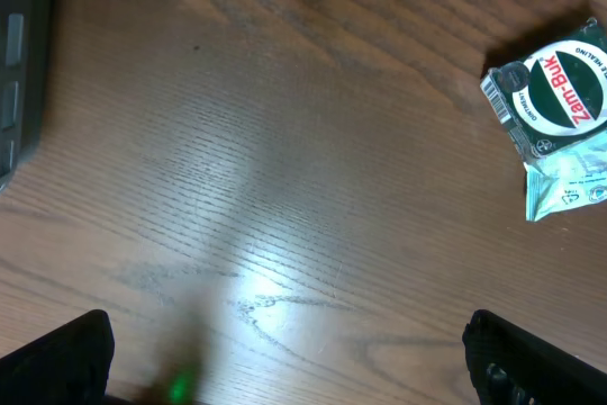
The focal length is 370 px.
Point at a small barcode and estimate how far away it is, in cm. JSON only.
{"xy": [488, 86], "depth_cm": 23.2}
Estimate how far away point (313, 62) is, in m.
0.24
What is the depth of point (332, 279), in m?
0.31
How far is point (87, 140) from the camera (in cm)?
26.8
